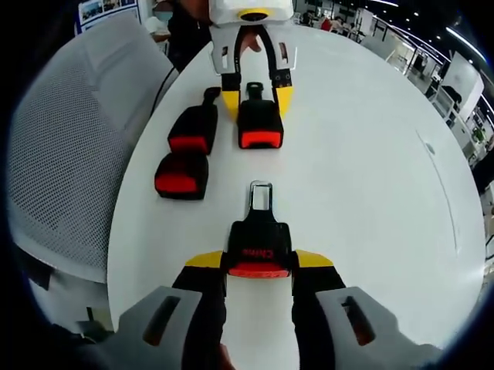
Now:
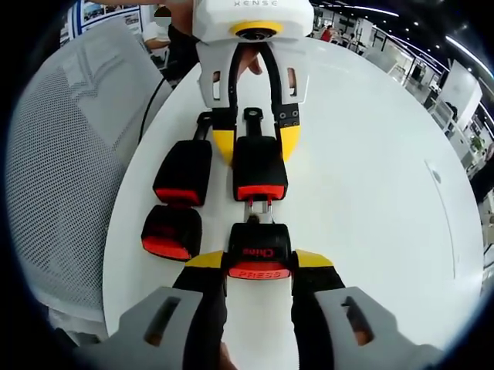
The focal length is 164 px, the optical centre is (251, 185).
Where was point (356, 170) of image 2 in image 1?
[349, 134]
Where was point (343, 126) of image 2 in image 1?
[337, 99]
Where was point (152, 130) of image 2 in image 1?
[163, 104]
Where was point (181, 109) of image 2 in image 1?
[189, 85]
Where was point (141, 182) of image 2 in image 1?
[154, 142]
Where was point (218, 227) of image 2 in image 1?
[222, 172]
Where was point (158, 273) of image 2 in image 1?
[165, 215]
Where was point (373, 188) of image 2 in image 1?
[366, 150]
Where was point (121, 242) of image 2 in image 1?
[132, 193]
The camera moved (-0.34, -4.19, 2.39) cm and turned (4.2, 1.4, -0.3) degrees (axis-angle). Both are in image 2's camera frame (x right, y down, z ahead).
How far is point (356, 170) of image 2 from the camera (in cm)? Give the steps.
Same point in image 1: (349, 134)
Lens distortion: too large to triangulate
Depth by eye ≈ 19.9 cm
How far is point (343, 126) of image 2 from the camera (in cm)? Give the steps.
Same point in image 1: (337, 99)
Lens distortion: too large to triangulate
Depth by eye ≈ 25.1 cm
